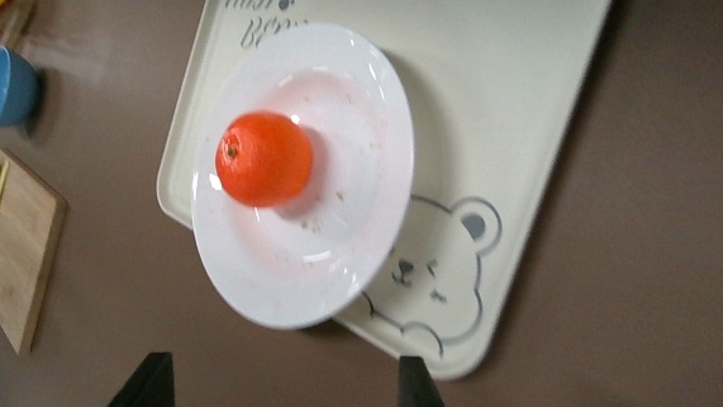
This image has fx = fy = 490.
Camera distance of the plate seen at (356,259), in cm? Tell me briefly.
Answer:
In camera coordinates, the plate seen at (356,259) has a depth of 33.5 centimetres.
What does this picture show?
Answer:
An orange fruit sits on a white plate that rests partly on a cream tray on a brown surface.
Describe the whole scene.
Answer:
A shiny white plate holding an orange fruit lies over part of a cream tray with a cartoon drawing and some lettering. The tray is on a plain brown surface, with part of a wooden board and a blue object at the left edge. Two dark gripper tips are visible at the bottom.
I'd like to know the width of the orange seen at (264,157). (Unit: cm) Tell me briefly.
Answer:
To fit around the orange seen at (264,157), the fingers should spread 7.3 centimetres.
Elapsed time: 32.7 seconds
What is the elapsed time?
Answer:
32.7 seconds
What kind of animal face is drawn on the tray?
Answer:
A cartoon bear's face is drawn on the tray in dark lines.
